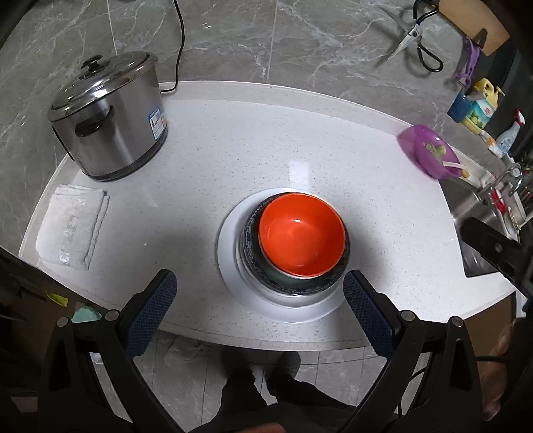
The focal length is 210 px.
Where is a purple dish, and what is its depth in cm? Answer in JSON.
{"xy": [424, 136], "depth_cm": 49.4}
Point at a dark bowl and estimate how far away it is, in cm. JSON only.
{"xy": [260, 266], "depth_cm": 23.4}
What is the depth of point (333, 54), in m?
0.370
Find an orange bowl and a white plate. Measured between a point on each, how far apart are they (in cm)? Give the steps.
Orange bowl: at (302, 235), depth ≈ 26.2 cm
White plate: at (287, 308), depth ≈ 25.0 cm
Gap across the image ≈ 9.9 cm
Depth gap = 26.2 − 25.0 = 1.2 cm
Distance = √(gap across the image² + depth gap²) = √(9.9² + 1.2²) = 10.0 cm
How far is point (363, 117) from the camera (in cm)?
50.6
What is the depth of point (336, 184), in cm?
38.8
